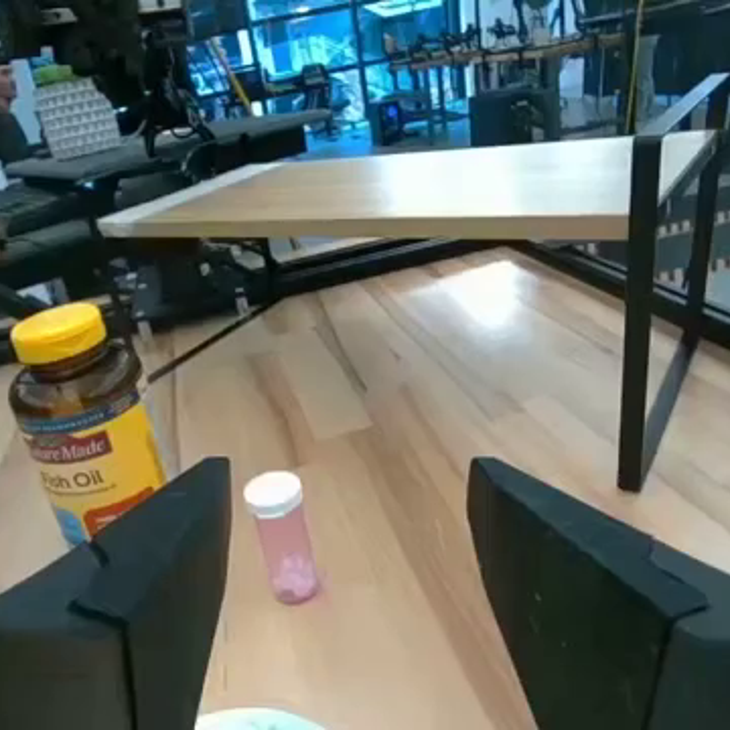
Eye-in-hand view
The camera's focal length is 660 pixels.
Judging by the camera image, is 'the gripper is not to the right of the Nature Made fish oil jar' true or false?
False
Which vertical edge of the frame is the closest one to the Nature Made fish oil jar, left or right?
Left
